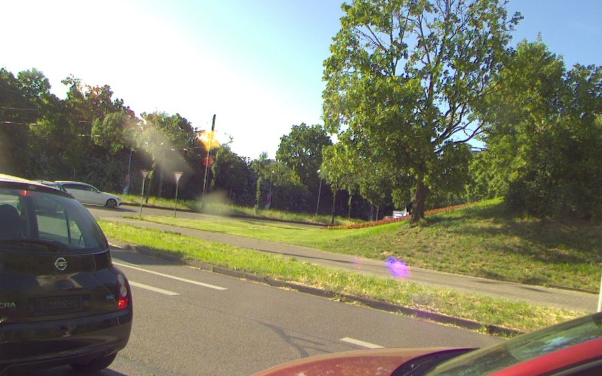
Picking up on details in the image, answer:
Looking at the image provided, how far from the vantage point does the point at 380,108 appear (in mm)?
19820

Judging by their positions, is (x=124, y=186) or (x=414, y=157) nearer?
(x=414, y=157)

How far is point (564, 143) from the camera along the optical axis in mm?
20094

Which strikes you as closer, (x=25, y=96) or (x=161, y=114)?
(x=161, y=114)

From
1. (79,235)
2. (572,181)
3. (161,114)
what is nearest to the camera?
(79,235)

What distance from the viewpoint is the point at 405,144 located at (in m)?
22.2

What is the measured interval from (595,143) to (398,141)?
7.04 metres

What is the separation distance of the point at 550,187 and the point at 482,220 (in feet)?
9.21

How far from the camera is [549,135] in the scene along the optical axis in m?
23.3

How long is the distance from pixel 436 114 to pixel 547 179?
5.38 meters

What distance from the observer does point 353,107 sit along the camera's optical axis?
21.4 m

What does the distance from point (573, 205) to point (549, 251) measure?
10.1 ft

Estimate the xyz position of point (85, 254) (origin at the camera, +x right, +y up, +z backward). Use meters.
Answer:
(-1.59, -0.47, -3.99)

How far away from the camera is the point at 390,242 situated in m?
22.6

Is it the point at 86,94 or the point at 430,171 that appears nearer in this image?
the point at 430,171

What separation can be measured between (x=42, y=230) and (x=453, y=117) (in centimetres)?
2259

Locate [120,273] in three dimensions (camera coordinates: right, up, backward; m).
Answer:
(-1.50, -0.68, -4.48)

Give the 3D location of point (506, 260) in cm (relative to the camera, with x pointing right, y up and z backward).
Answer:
(668, -229, -1812)

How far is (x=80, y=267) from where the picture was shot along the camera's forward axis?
3.95 metres

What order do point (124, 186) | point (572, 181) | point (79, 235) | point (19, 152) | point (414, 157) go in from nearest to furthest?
point (79, 235)
point (572, 181)
point (414, 157)
point (19, 152)
point (124, 186)

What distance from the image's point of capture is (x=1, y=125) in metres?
62.1

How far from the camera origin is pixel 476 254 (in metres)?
19.1

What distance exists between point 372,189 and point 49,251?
130ft
